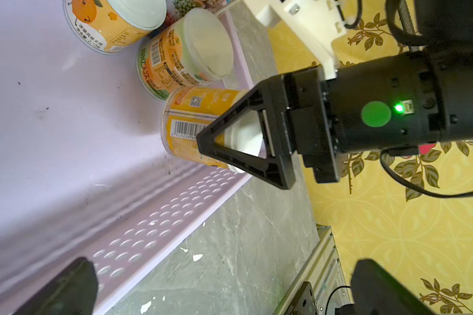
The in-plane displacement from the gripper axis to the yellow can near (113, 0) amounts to 3.6 inches to the left and 2.7 inches up.
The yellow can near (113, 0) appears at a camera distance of 9.2 inches.
